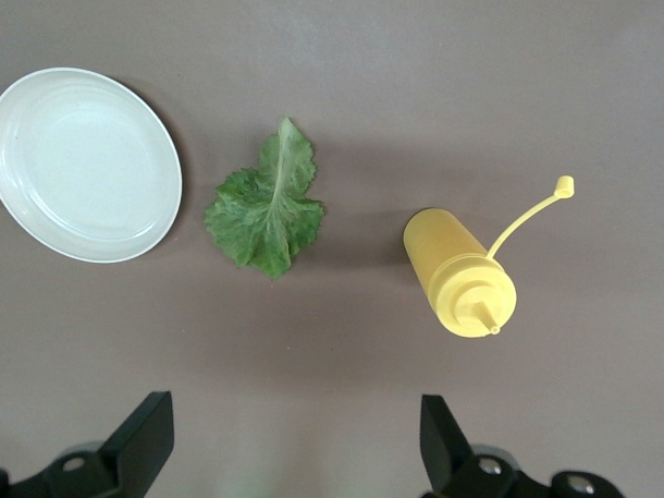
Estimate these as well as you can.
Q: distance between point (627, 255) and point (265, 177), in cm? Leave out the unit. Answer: 41.8
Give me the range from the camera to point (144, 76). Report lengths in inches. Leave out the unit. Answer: 16.4
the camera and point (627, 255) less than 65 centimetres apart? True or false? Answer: True.
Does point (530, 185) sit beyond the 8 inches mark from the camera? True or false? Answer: True.
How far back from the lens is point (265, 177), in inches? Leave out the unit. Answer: 17.4
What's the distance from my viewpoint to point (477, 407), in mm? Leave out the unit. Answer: 556
